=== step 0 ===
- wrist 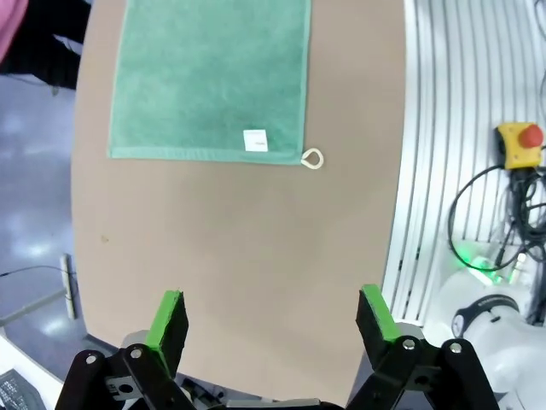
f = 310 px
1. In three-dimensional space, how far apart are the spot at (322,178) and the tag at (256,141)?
4.2 inches
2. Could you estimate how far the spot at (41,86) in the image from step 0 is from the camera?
63.9 inches
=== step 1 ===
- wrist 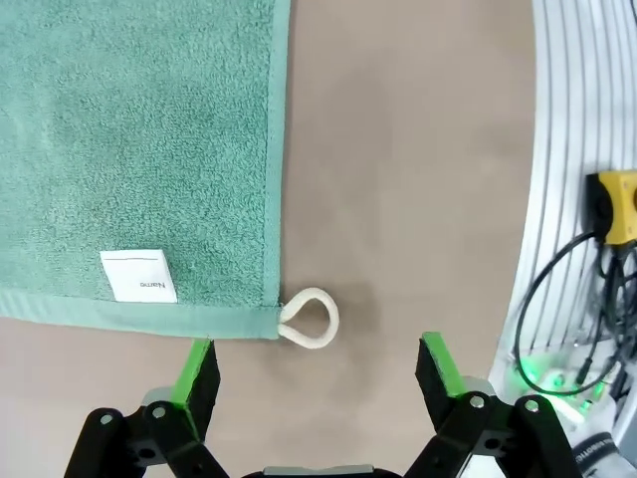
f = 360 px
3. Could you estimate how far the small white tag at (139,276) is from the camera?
6.4 inches
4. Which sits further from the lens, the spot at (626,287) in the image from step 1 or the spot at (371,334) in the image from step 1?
the spot at (626,287) in the image from step 1
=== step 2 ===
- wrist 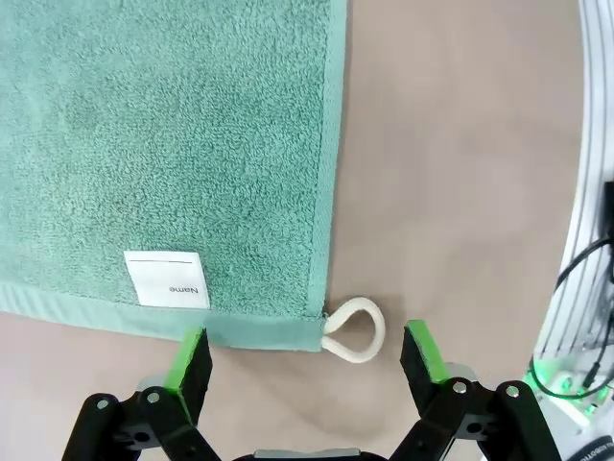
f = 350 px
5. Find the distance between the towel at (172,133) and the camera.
5.1 inches
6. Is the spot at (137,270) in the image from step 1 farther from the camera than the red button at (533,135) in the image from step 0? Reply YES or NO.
NO
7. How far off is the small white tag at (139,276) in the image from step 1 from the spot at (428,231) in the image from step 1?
5.7 inches
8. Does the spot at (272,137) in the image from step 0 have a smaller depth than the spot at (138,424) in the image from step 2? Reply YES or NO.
NO
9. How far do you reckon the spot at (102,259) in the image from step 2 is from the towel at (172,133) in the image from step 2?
2.6 inches
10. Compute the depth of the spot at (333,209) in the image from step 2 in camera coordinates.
5.6 inches
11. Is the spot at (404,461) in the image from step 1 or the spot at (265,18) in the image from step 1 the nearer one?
the spot at (265,18) in the image from step 1
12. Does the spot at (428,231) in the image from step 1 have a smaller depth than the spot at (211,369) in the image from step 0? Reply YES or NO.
YES
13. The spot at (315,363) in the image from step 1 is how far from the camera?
7.3 inches
